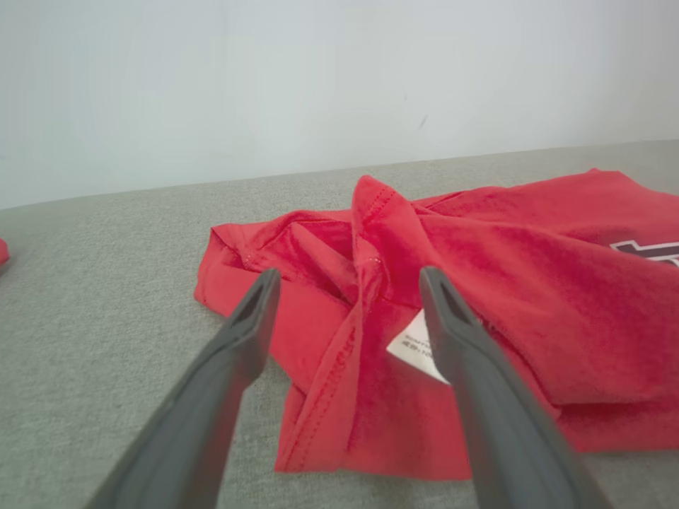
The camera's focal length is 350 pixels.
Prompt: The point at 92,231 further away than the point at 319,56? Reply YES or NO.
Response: NO.

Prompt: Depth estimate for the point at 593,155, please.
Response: 16.5 inches.

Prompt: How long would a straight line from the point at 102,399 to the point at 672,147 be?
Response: 27.7 inches.

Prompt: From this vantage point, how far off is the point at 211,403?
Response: 2.6 inches.

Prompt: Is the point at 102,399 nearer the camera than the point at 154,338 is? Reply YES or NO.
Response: YES.

